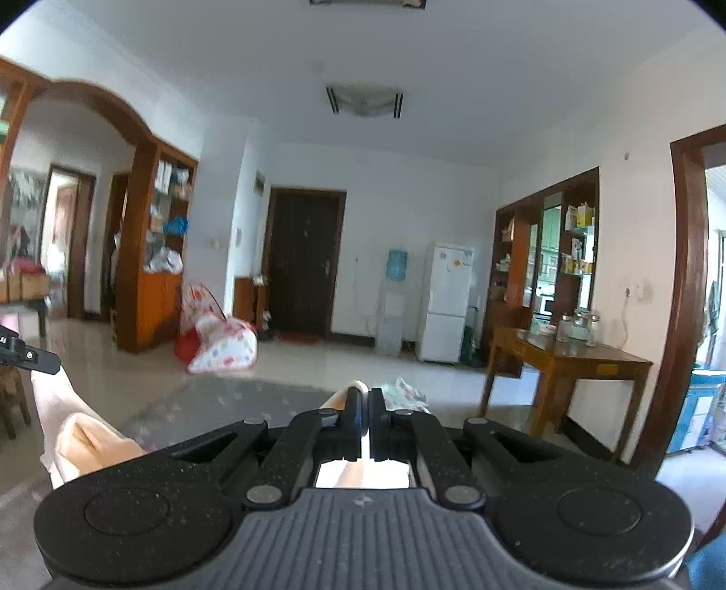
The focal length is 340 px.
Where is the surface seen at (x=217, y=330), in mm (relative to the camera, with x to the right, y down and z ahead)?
(-1367, 156, 2970)

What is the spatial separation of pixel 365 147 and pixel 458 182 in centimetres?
135.4

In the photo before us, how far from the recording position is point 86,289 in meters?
3.45

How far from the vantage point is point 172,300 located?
3351mm

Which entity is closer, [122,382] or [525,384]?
[122,382]

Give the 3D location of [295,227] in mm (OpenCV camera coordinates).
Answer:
(-910, -1177, 4411)

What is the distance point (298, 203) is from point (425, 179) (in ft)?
5.72

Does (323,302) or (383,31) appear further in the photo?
(323,302)

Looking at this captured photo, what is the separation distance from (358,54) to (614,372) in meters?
2.74

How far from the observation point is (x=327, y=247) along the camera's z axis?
443.0 centimetres

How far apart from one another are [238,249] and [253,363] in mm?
1413

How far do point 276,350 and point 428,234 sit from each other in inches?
94.39

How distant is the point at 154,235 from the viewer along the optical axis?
304.7 centimetres

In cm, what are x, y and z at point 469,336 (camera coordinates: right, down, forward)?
(134.7, 28.9, 409.6)

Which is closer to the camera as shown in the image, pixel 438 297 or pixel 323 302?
pixel 438 297

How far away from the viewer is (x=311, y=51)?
79.13 inches

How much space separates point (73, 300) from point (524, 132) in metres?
5.92

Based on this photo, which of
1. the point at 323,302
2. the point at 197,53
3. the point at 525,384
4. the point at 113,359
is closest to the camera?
the point at 197,53

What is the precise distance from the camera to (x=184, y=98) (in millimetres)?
2672

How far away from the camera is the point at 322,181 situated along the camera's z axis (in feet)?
13.97

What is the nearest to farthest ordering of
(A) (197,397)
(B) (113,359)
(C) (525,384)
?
(A) (197,397) < (B) (113,359) < (C) (525,384)

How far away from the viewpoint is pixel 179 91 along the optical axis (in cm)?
249.2

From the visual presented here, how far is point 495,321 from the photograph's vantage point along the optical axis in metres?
4.01
